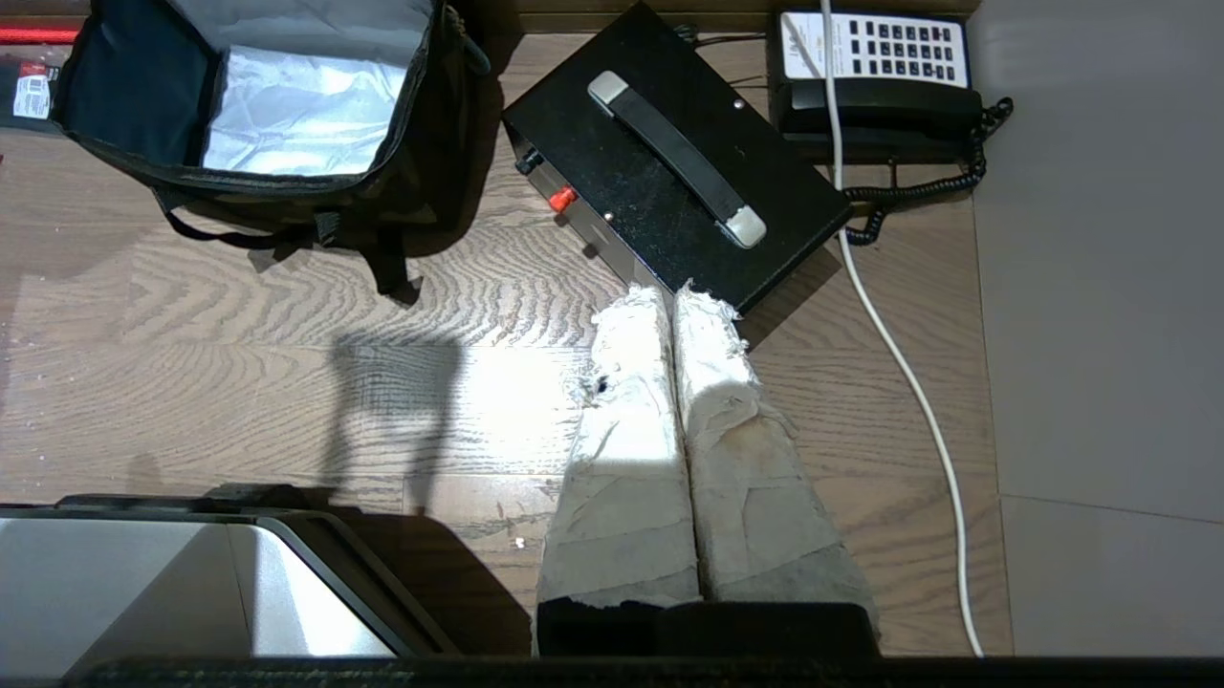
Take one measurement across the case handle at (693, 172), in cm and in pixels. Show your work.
True size ≈ 20.3 cm
Endpoints: (597, 76), (760, 240)
Size in pixels = √((760 - 597)² + (240 - 76)²) = 231 px
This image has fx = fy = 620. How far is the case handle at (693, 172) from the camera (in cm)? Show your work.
Distance = focal length × true size / size in pixels = 620 × 20.3 / 231 = 54.5 cm
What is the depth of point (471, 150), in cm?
69.3
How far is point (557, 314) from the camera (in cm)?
66.3
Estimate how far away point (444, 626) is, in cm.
60.9
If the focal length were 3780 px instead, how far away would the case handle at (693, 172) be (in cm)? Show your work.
Distance = focal length × true size / size in pixels = 3780 × 20.3 / 231 = 332.2 cm
